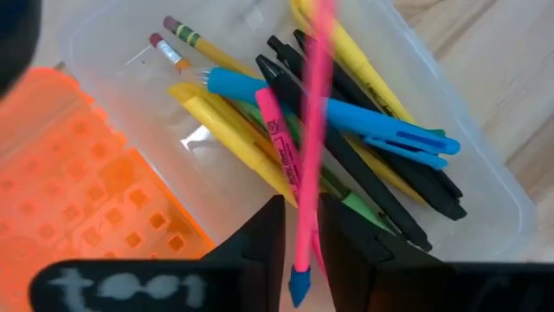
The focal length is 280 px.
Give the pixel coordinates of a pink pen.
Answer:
(309,130)

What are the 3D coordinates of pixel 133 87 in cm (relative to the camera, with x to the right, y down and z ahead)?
(-8.1, -4.0, 15.5)

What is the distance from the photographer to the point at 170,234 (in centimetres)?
15.9

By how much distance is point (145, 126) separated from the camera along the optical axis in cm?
15.7

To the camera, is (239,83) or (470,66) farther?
(470,66)

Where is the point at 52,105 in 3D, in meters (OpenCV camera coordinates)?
(-0.118, -0.028, 0.144)

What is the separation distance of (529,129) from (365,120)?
0.389 feet

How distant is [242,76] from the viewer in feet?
0.45

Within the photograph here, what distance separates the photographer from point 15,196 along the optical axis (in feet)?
0.50

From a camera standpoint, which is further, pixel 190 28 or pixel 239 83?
pixel 190 28

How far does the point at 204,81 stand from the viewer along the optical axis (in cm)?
14.3

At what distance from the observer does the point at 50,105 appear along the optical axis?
144 millimetres

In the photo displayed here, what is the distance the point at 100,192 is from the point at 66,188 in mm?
19

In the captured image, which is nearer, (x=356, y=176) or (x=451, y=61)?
(x=356, y=176)

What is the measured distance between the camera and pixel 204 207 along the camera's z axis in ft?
0.53

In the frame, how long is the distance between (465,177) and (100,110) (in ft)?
0.67

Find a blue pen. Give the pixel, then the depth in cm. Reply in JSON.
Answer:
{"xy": [337, 113], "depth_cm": 13.7}

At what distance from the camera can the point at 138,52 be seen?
0.15 metres

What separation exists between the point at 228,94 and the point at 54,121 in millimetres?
99
